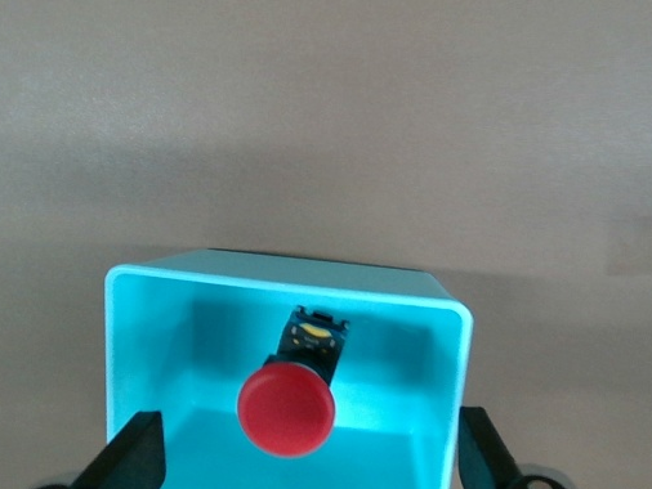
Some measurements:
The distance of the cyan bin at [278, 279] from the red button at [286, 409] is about 2.0 in.
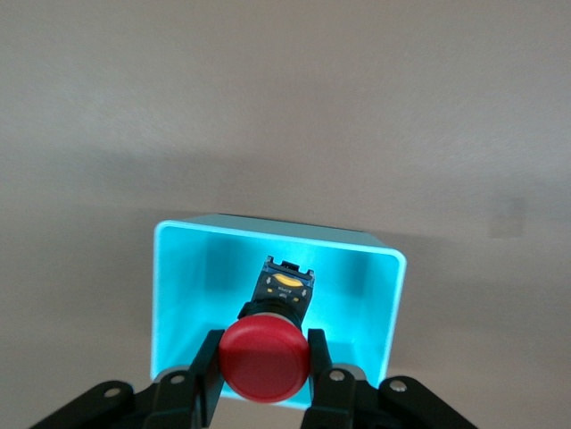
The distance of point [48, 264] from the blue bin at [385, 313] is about 10.6 in.
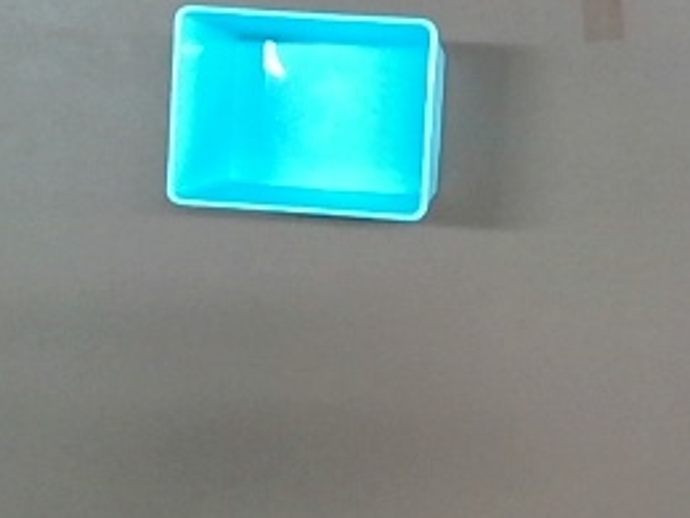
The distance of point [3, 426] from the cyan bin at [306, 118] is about 10.8 in.
